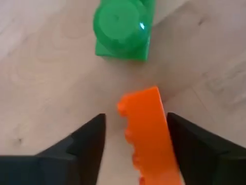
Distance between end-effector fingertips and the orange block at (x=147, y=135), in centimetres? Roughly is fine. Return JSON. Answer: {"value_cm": 2}
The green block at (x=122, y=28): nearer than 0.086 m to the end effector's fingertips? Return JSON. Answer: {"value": true}
